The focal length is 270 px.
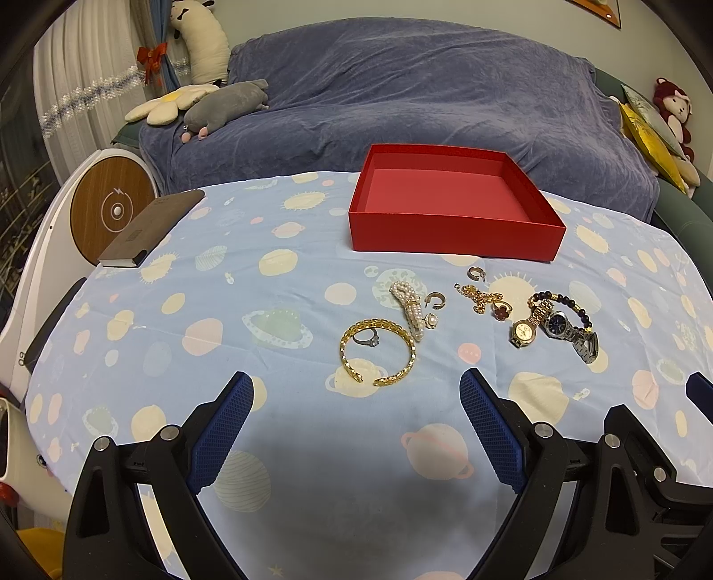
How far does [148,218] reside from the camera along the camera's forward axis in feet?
1.31

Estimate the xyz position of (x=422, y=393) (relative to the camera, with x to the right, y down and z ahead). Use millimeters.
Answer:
(46, 68, 189)

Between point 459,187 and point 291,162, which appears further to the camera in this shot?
point 291,162

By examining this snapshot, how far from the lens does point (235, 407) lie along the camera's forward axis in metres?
0.09

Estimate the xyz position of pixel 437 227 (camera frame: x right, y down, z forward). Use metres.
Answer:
(0.079, -0.072, 0.261)

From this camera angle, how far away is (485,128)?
690mm

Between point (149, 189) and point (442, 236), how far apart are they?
1214 millimetres

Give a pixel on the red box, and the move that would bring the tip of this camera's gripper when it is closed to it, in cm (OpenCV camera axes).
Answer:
(449, 232), offset (9.3, -10.3, 13.3)

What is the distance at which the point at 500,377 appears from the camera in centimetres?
18.9

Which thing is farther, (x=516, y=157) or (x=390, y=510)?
(x=516, y=157)

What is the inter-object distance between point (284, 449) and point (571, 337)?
0.26 meters

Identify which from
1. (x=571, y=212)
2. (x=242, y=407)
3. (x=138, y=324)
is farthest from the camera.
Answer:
(x=571, y=212)

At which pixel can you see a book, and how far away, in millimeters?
(149, 230), 366 millimeters

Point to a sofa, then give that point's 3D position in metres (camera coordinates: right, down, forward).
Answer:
(400, 98), at (0.174, -0.822, 0.904)

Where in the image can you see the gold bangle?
(377, 351)

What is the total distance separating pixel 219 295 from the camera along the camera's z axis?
0.27 m

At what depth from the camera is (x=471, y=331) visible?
22.1 cm

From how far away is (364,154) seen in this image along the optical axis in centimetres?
78.3

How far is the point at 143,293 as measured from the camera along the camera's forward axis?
285mm

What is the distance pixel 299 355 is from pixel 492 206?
328 mm

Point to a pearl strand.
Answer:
(407, 308)

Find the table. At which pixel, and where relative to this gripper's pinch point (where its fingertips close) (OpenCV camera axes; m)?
(267, 513), offset (-0.059, 0.106, 0.004)

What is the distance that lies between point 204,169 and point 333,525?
3.760ft
